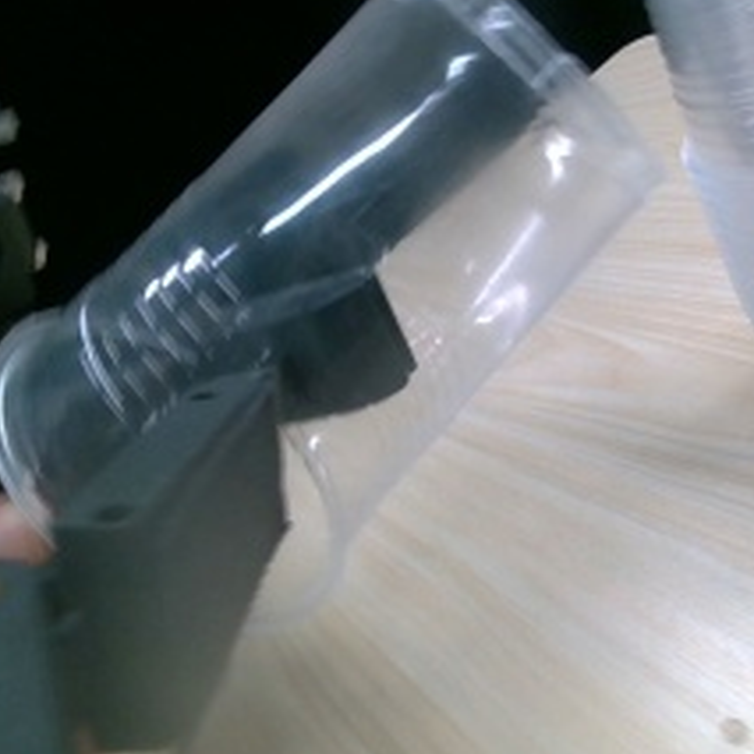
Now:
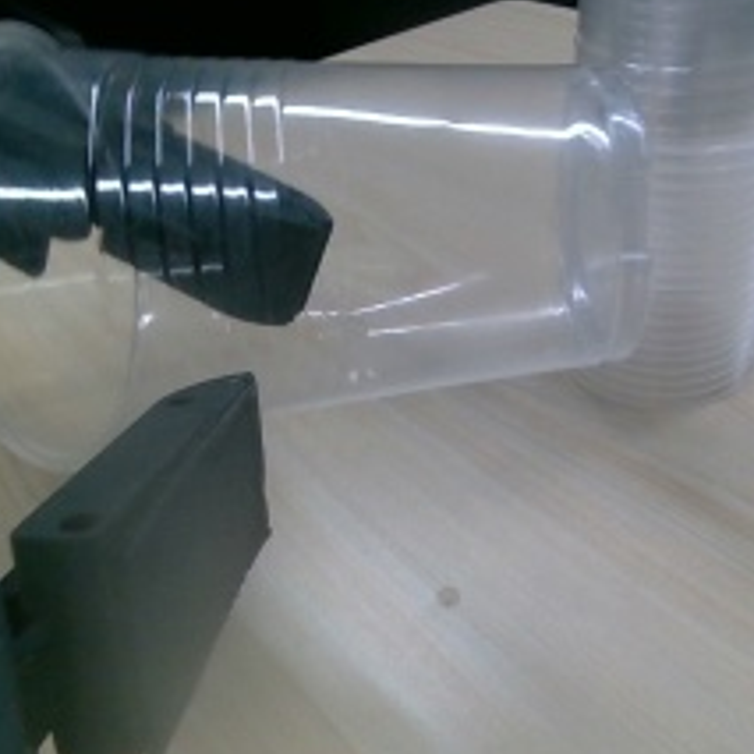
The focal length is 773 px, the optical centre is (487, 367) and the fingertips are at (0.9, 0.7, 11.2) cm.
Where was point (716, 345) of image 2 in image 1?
out of view
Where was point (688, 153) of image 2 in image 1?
out of view
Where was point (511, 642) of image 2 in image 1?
out of view
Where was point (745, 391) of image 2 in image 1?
out of view
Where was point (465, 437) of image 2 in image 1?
[707, 532]
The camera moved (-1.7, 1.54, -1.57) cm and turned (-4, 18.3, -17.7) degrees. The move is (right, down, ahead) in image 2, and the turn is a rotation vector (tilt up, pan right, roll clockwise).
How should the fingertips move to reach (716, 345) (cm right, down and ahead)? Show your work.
In image 1: out of view, so can't triangulate
Depth by eye ≈ 24.2 cm
Right of the camera = (x − centre x) × depth ÷ focal length = (716 − 487) × 24.2 ÷ 773 = 7.2 cm
Down from the camera = (y − centre y) × depth ÷ focal length = (345 − 367) × 24.2 ÷ 773 = -0.7 cm
Offset = (right, down, depth) − fingertips = (7.2, -0.7, 24.2) − (0.9, 0.7, 11.2) = (6.3, -1.4, 13.0) cm
Between the fingers? no
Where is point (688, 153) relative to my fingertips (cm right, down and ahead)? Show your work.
In image 1: out of view, so can't triangulate
Depth by eye ≈ 20.1 cm
Right of the camera = (x − centre x) × depth ÷ focal length = (688 − 487) × 20.1 ÷ 773 = 5.2 cm
Down from the camera = (y − centre y) × depth ÷ focal length = (153 − 367) × 20.1 ÷ 773 = -5.6 cm
Offset = (right, down, depth) − fingertips = (5.2, -5.6, 20.1) − (0.9, 0.7, 11.2) = (4.3, -6.3, 8.9) cm
Between the fingers? no
